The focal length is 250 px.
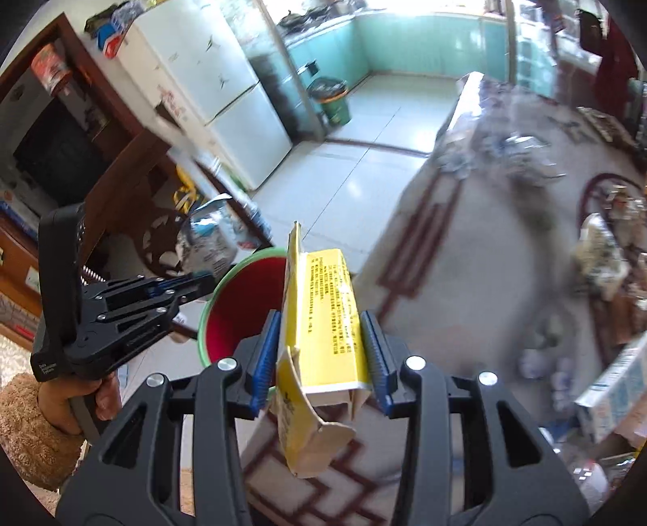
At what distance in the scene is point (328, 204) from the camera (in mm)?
1364

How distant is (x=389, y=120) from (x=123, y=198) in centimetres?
177.6

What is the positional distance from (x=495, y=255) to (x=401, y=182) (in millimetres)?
1155

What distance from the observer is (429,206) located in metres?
0.27

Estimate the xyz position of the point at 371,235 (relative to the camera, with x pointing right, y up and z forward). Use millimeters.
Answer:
(234, 88, 1168)

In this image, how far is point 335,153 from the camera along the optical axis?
160.0 cm

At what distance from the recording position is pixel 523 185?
9.38 inches

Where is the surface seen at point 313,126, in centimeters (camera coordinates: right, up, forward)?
(-6.6, 92.2, 164.0)

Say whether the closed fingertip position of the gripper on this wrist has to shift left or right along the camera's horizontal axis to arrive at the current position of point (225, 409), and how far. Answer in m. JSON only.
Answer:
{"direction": "left", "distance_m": 0.027}

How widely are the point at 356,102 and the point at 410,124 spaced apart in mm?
662

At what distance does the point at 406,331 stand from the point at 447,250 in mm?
95

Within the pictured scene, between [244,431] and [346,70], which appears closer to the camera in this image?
[244,431]

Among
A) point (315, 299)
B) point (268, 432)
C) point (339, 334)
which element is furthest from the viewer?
point (268, 432)

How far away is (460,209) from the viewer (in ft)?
0.84

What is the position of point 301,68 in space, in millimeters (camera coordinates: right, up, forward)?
(-158, 1435, 1532)

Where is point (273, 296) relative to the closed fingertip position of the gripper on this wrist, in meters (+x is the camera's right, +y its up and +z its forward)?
(-0.099, -0.051, 0.366)

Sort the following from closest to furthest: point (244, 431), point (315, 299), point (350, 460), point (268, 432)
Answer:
point (315, 299) < point (350, 460) < point (268, 432) < point (244, 431)

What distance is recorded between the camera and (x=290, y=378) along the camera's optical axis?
0.249 feet

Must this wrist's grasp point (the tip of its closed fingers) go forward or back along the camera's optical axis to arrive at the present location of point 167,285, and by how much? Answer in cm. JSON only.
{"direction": "forward", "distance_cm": 5.1}

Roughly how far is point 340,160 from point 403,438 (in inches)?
62.08

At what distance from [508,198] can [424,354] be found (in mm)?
215

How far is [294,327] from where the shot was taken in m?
0.10

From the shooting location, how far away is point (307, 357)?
0.09 meters

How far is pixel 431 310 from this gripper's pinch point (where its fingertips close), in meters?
0.13

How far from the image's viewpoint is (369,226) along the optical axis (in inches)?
47.23

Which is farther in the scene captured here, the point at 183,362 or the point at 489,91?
the point at 183,362

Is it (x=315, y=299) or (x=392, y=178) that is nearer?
(x=315, y=299)
